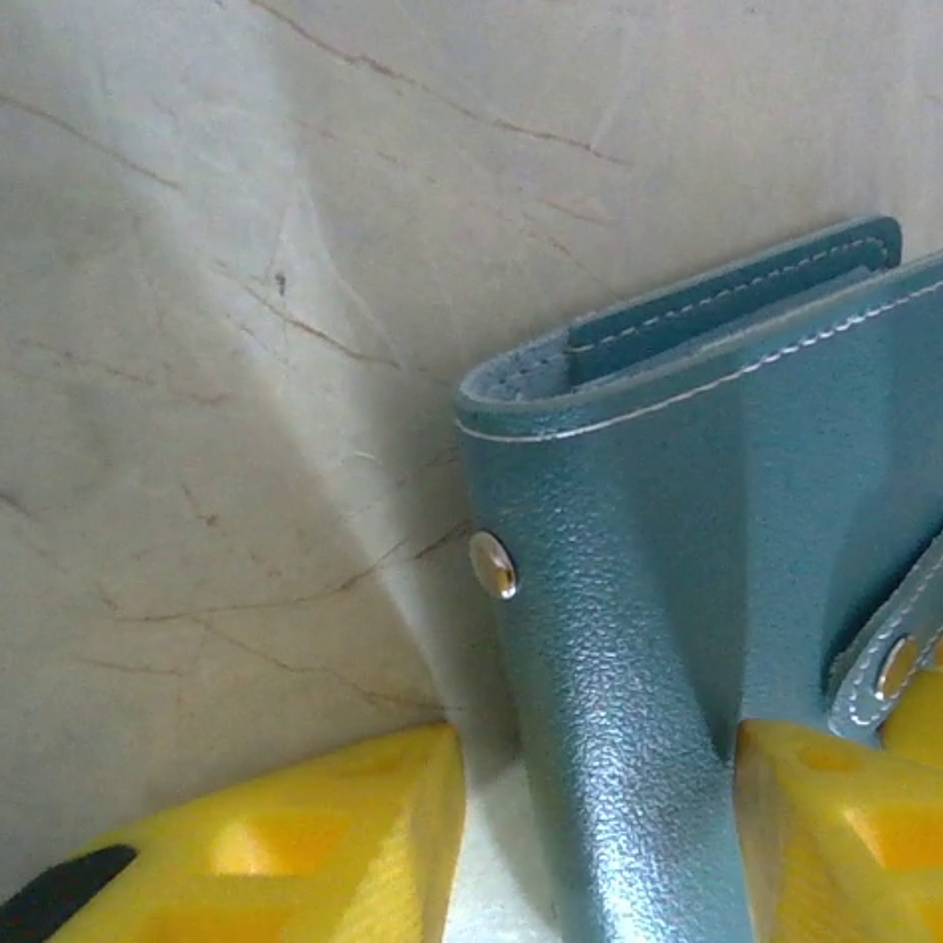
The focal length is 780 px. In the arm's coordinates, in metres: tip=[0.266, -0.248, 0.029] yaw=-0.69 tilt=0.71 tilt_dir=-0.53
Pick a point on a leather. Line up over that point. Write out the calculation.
Leather: pixel (715, 470)
Spot straight below the gripper: (594, 763)
Error right in the picture ~ 0.005 m
Error up in the picture ~ 0.040 m
Picture right, in the arm's axes = (cos(yaw), sin(yaw)) = (cos(-0.69), sin(-0.69)) = (0.771, -0.637)
Picture up, in the arm's axes = (-sin(yaw), cos(yaw)) = (0.637, 0.771)
Move = error right * picture right + error up * picture up = 0.005 * (0.771, -0.637) + 0.040 * (0.637, 0.771) = (0.029, 0.028) m
New position = tip + move = (0.266, -0.248) + (0.029, 0.028) = (0.295, -0.220) m
Length of the move = sqrt(0.029**2 + 0.028**2) = 0.040 m
Lined up before the move (within 0.02 m)? 0.040 >= 0.02, so no
